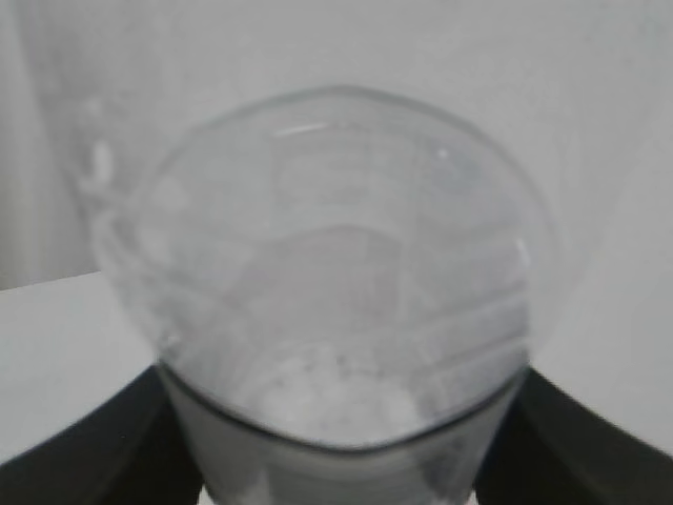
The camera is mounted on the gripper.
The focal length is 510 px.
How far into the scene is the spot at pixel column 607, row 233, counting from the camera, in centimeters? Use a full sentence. Seen from the camera, the spot at pixel column 607, row 233 lies at a depth of 35.0 centimeters.
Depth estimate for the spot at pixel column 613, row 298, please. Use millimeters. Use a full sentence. From where the picture was taken, the spot at pixel column 613, row 298 is about 354 millimeters away.
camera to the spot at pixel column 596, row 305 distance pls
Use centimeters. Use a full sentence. In camera coordinates, the spot at pixel column 596, row 305 has a depth of 36.2 centimeters.
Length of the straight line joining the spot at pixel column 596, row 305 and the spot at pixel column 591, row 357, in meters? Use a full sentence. distance from the spot at pixel column 596, row 305 to the spot at pixel column 591, row 357 is roughly 0.039 meters
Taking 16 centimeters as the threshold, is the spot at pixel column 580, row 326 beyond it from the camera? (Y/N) Y.
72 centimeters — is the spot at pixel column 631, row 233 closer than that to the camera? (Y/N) Y.
